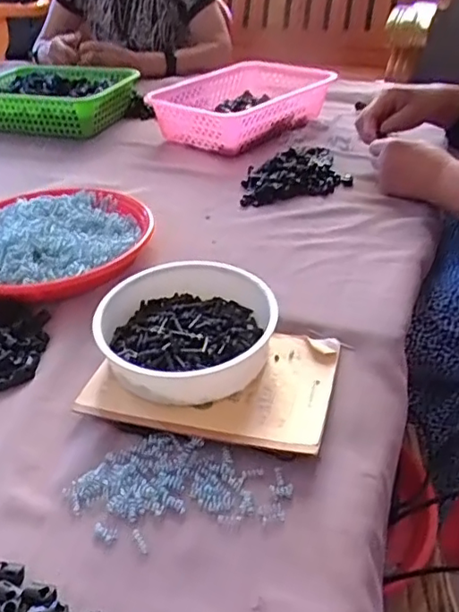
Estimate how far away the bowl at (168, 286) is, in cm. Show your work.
Edge pixels: (91, 324), (277, 324)
True span ≈ 17.1 cm
Apparent span = 277 - 91 = 186 px
Focal length ≈ 600 px
Distance from the camera = focal length · true span / apparent span = 600 · 17.1 / 186 = 55.2 cm
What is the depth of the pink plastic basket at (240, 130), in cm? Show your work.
Edge pixels: (159, 130), (337, 76)
True span ≈ 32.4 cm
Apparent span = √((337 - 159)² + (130 - 76)²) = 186 px
Distance from the camera = focal length · true span / apparent span = 600 · 32.4 / 186 = 104.5 cm
